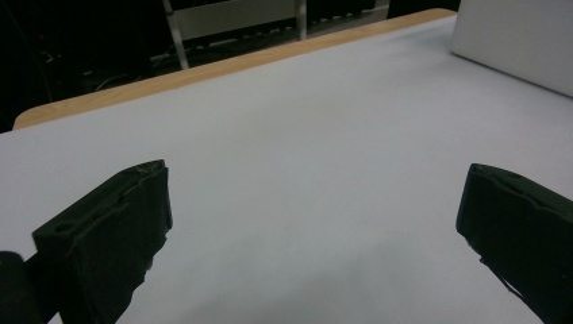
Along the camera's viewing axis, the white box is 33 centimeters out.
